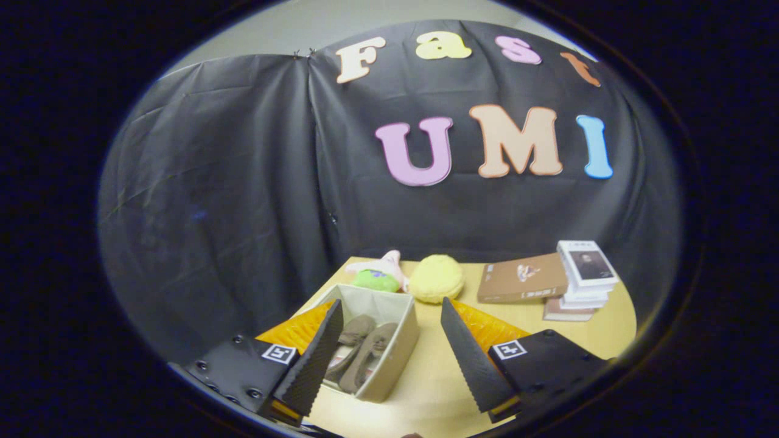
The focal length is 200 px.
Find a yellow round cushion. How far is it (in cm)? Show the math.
Pixel: (436, 281)
Opposite edges: (409, 278), (464, 278)
Size in the image = 464 − 409 = 55 px
Real size ≈ 15.5 cm
Depth = focal length × real size / size in the image = 200 × 15.5 / 55 = 56.4 cm
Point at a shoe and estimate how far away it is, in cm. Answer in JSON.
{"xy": [377, 341], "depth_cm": 35.8}
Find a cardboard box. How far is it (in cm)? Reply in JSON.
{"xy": [387, 306], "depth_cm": 40.9}
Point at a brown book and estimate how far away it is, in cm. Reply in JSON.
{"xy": [523, 278], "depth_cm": 47.1}
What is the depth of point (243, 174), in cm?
58.1
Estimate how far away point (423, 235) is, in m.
0.880
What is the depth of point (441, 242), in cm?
86.1
